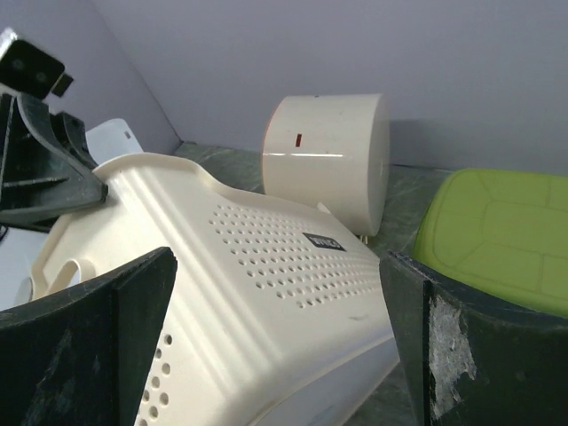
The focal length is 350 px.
For my depth test, please say which of the spot at x=137, y=232 and the spot at x=317, y=278 is the farther object.

the spot at x=317, y=278

The spot at x=363, y=326 closer than the spot at x=208, y=80? Answer yes or no.

yes

Estimate the distance from the camera to the spot at x=373, y=341.

9.8 in

closer to camera: the spot at x=232, y=234 or the spot at x=398, y=206?

the spot at x=232, y=234

How distant is the spot at x=208, y=80 from the spot at x=137, y=232?

27.8 in

